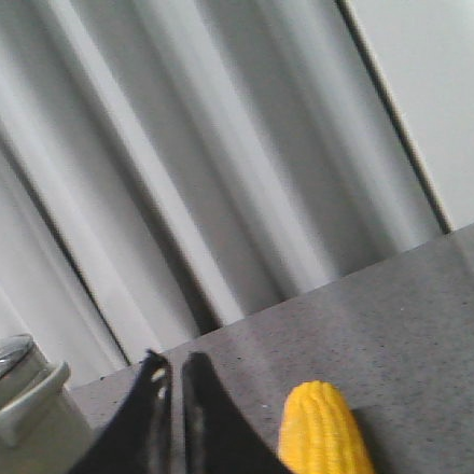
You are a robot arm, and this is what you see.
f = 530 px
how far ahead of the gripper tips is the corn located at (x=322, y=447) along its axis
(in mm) ~124 millimetres
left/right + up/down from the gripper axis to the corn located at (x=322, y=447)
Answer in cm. Right 8.0 centimetres, down 12.5 centimetres
